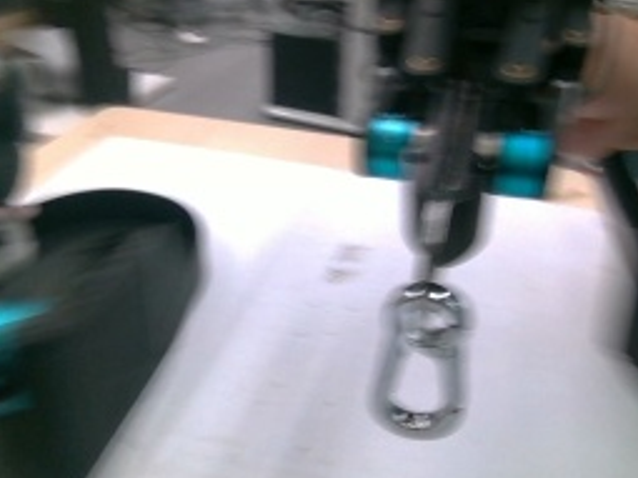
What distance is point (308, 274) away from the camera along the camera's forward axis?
403mm

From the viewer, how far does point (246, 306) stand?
0.373 meters

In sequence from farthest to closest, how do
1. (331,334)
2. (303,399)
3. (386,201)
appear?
(386,201)
(331,334)
(303,399)

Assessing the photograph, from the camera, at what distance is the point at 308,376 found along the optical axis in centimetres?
32.5

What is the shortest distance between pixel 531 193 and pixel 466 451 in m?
0.199

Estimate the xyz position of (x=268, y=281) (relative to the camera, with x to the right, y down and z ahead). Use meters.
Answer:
(-0.036, 0.031, 0.395)

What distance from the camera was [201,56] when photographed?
2.810 metres

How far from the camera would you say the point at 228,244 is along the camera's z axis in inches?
16.94

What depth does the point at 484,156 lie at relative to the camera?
0.129 metres

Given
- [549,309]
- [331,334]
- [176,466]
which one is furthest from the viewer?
[549,309]

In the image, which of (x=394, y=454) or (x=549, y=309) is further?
(x=549, y=309)

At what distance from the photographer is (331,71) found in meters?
1.981

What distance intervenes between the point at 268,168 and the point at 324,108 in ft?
5.264

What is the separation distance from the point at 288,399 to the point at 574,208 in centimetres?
33.4

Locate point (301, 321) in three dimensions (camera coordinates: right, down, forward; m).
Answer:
(-0.011, 0.055, 0.363)

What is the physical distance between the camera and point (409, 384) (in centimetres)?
32.3

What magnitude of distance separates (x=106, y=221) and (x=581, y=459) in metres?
0.373

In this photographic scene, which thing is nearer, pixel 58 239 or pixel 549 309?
pixel 549 309

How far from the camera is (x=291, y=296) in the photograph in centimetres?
38.2

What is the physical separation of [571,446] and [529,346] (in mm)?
73

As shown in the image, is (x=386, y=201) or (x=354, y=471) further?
(x=386, y=201)

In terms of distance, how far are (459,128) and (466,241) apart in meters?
0.028

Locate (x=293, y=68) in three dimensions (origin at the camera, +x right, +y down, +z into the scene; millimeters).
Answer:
(-94, -651, 2068)
